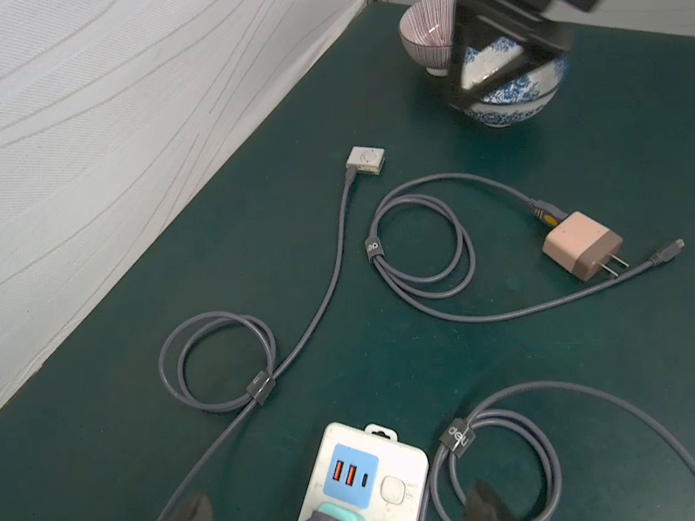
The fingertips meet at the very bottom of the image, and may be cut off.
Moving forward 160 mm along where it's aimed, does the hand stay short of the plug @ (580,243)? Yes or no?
yes
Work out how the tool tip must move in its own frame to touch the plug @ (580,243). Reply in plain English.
It's 222 mm to the right, 45 mm down and 267 mm forward.
